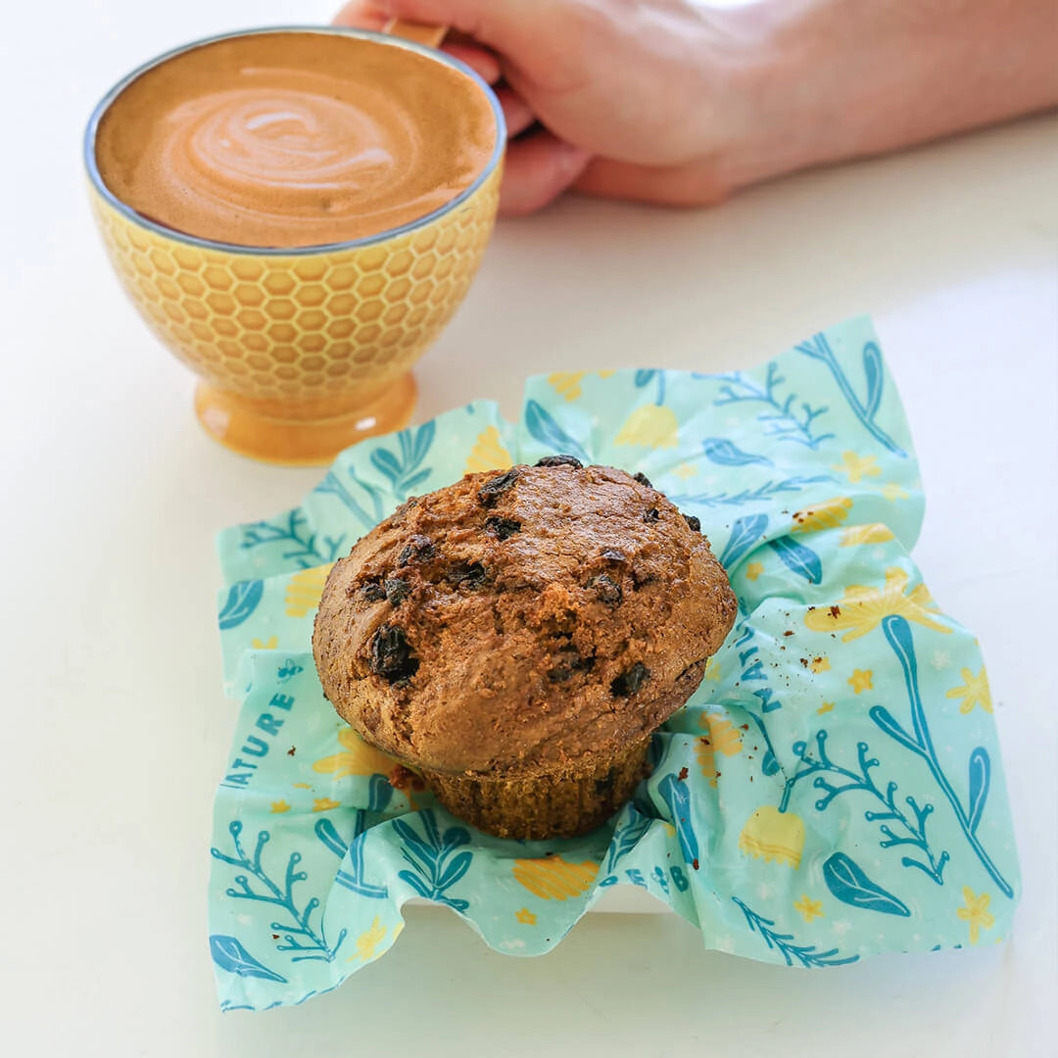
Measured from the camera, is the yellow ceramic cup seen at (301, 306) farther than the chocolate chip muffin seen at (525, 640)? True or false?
true
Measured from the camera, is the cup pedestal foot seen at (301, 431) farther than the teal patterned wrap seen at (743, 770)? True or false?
true
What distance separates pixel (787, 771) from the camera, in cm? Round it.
That's 41 centimeters.
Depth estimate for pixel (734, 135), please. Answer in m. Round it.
It's roughly 0.60 meters from the lens.
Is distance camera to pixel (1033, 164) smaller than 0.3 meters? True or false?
false
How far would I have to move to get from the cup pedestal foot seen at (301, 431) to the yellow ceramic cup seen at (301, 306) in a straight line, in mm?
About 57 millimeters, straight-line.
